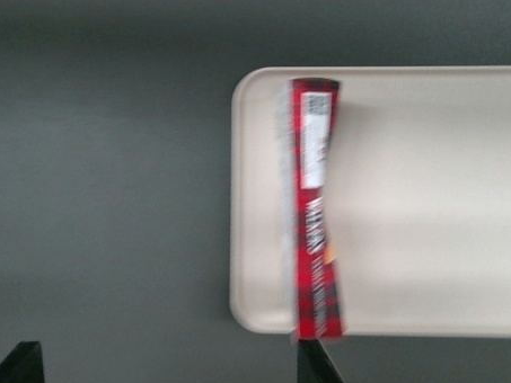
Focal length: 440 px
Input: From the fingertips, how far forward (along the gripper axis) is the tray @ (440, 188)? (in centimetres) Round it.
Output: 27
Input: teleop check: sideways distance from claw to the tray? (in centimetres) Round it. Count right as positive.
Output: 25
Input: In the gripper's frame, where vertically is the tray compared with the gripper's line of pointing? (in centimetres) Round it. Positive means down.
Output: -2
